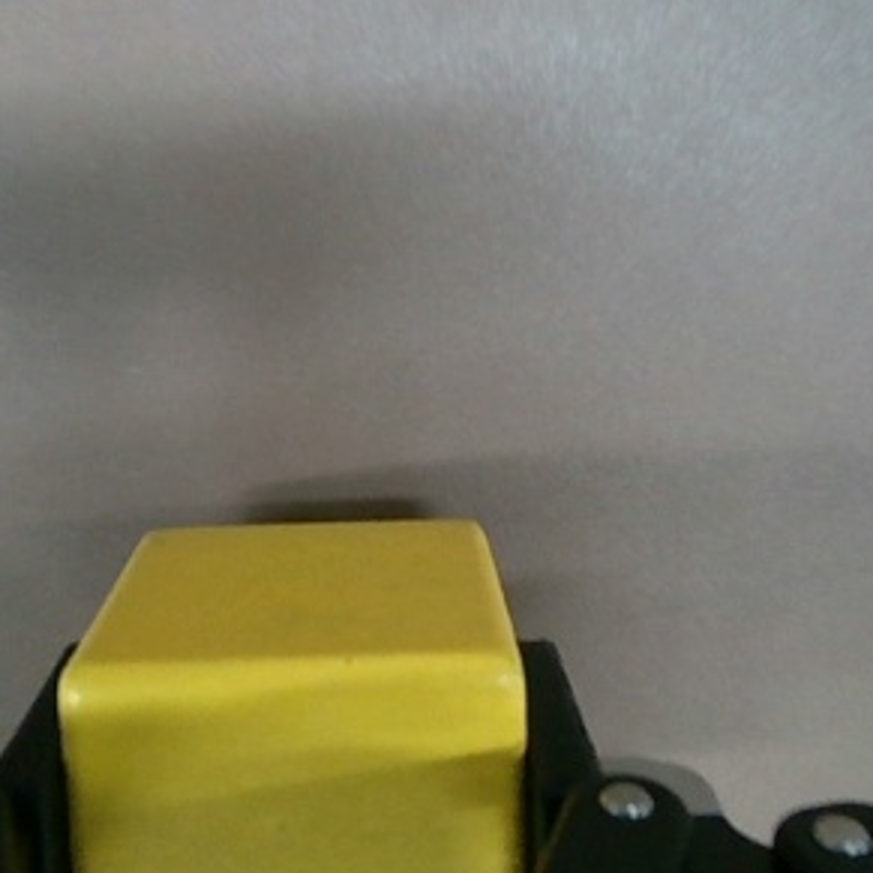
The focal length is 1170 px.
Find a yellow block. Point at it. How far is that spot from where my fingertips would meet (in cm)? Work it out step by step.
Where the fingertips would meet: pixel (312, 697), depth ≈ 16.4 cm
Yellow block: pixel (298, 703), depth ≈ 12.5 cm
Forward = object depth - fingertip depth = 12.5 - 16.4 = -3.9 cm
Right of the fingertips ≈ 0.1 cm
Down from the fingertips ≈ -1.3 cm
Distance = sqrt(forward^2 + right^2 + down^2) = sqrt((-3.9)^2 + 0.1^2 + (-1.3)^2) = 4.1 cm
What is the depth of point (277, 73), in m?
0.177
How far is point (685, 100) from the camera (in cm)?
17.7
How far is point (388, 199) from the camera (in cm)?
17.9
